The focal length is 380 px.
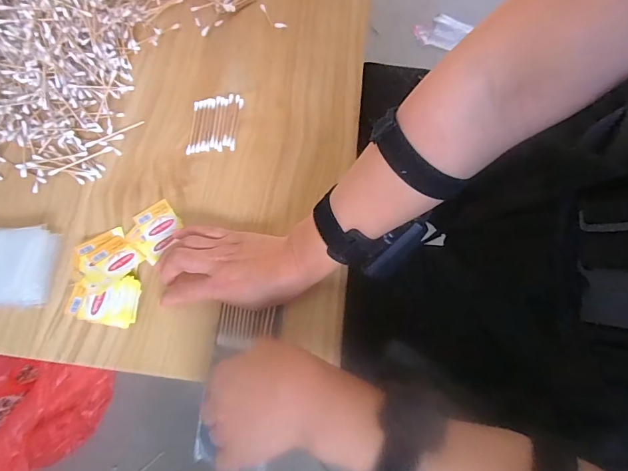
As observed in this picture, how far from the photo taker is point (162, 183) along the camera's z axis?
1.372 feet

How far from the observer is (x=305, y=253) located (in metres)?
0.34

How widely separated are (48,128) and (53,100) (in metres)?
0.04

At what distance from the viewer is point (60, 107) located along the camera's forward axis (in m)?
0.44

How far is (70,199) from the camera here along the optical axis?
16.04 inches

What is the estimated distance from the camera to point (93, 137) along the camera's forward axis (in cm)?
43.3

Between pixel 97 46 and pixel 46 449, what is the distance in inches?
30.40

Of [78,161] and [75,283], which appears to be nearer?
[75,283]

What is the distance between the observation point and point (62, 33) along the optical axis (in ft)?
1.41

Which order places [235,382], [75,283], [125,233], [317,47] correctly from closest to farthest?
[235,382] < [75,283] < [125,233] < [317,47]

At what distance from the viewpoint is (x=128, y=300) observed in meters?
0.36

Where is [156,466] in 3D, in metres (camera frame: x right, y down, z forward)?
(-0.331, 0.484, 0.779)

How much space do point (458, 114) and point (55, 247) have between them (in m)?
0.39

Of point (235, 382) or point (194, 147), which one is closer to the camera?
point (235, 382)

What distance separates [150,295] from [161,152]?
0.17 m

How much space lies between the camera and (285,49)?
19.10 inches

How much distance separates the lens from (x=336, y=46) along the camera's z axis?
484 mm

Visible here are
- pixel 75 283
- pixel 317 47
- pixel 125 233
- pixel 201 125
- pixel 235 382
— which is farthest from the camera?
pixel 317 47

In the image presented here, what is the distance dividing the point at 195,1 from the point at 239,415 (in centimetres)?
52.0

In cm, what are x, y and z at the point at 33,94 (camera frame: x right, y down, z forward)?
(-33.1, -16.7, 43.2)

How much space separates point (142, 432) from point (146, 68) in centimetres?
73.9

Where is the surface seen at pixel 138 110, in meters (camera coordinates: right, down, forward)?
(-0.212, -0.150, 0.447)
